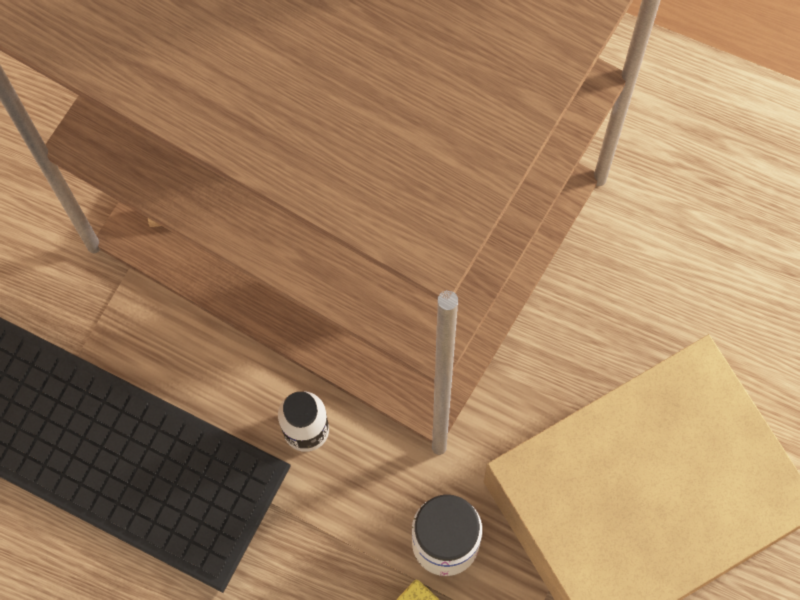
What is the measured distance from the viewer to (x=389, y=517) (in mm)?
1710

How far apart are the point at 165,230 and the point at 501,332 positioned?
0.33m

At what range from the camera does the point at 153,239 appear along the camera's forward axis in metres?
1.77

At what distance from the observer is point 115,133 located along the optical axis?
5.015 feet

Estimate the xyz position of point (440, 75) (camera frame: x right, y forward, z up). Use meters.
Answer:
(0.027, 1.270, 0.152)

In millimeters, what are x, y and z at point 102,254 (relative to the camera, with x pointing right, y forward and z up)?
(-282, 1781, 43)

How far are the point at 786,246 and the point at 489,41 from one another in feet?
1.97

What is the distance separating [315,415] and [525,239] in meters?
0.27

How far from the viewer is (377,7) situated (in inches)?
50.53

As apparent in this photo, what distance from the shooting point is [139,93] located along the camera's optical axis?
49.95 inches

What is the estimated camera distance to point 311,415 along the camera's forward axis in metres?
1.64

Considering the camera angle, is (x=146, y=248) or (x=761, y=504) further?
(x=146, y=248)

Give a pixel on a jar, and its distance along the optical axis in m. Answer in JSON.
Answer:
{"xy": [446, 535], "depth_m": 1.602}

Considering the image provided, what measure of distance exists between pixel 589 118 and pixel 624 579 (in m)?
0.39

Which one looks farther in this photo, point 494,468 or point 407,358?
point 494,468

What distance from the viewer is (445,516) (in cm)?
160.6

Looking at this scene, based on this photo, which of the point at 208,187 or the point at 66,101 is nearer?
the point at 208,187

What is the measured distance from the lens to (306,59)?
1274mm
